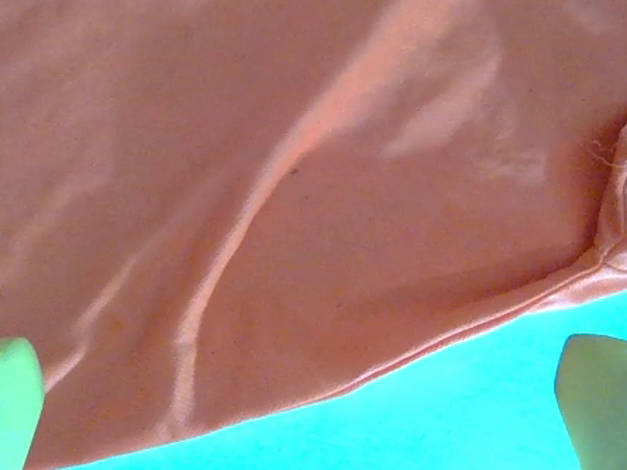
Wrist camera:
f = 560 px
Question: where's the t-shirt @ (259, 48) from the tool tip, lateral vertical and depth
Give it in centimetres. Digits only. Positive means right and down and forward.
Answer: (-1.4, -1.6, 15.0)

